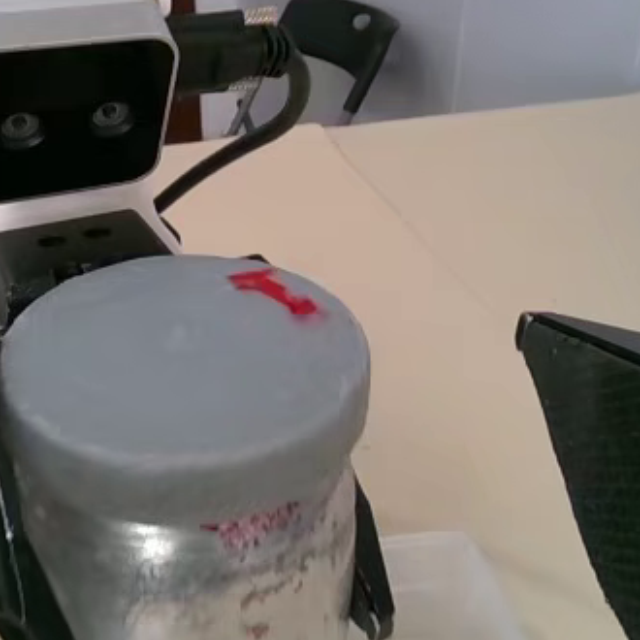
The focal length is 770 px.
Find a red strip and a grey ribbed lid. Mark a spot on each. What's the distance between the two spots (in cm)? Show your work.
Red strip: at (260, 282), depth ~ 11.3 cm
Grey ribbed lid: at (179, 394), depth ~ 9.1 cm
Difference in the image plane ~ 1.7 cm
Depth difference = 11.3 - 9.1 = 2.2 cm
Distance = sqrt(difference in the image plane**2 + depth difference**2) = sqrt(1.7**2 + 2.2**2) = 2.8 cm
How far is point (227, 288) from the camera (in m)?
0.112
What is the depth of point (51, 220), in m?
0.172
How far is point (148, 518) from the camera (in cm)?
8.5
